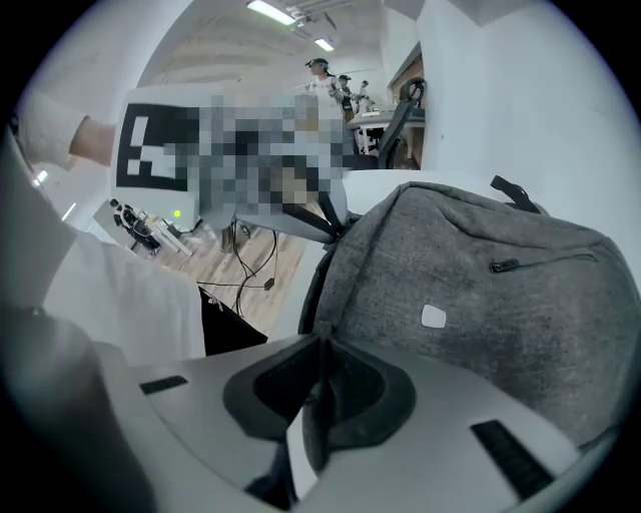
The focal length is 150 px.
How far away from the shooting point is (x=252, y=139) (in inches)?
3.08

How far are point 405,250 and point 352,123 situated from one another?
5.271 feet

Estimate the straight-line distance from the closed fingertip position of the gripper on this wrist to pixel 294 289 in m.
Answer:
0.091

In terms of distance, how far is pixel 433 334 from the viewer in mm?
107

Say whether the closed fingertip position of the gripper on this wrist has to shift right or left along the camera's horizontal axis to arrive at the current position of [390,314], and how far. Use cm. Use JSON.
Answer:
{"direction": "right", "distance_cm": 6.8}

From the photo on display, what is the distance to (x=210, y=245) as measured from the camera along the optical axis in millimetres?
1781

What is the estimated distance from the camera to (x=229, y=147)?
72mm

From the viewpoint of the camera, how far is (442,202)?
139 mm

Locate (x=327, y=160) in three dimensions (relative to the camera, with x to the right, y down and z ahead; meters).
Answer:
(0.004, -0.080, 0.110)

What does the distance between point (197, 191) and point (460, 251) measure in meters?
0.241

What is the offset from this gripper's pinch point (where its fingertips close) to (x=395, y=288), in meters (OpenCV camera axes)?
(0.075, -0.027, 0.026)

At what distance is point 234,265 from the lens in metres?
1.443

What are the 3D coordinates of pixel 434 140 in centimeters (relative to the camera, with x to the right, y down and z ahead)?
(63.1, -67.3, 60.5)

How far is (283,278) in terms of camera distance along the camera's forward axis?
3.969 ft

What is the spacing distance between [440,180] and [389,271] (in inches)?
11.13

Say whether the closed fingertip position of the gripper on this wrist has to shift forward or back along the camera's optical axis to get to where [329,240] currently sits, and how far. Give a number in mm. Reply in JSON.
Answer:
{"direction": "forward", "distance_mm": 43}

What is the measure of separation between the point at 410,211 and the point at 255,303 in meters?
1.229

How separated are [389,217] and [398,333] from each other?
0.112 m

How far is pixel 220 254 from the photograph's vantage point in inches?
63.15

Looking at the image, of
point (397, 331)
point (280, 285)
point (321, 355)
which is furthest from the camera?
point (280, 285)

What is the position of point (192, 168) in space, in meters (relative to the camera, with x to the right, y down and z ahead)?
(-0.077, -0.054, 0.065)

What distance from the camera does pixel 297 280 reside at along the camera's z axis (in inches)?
7.84

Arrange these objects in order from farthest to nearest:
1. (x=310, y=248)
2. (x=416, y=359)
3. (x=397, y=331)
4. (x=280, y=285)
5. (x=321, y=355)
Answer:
(x=280, y=285), (x=310, y=248), (x=397, y=331), (x=321, y=355), (x=416, y=359)

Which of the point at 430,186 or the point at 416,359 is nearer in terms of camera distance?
the point at 416,359

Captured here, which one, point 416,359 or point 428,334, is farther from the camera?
point 428,334

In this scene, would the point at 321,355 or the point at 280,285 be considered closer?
the point at 321,355

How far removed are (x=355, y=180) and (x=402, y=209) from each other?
0.741ft
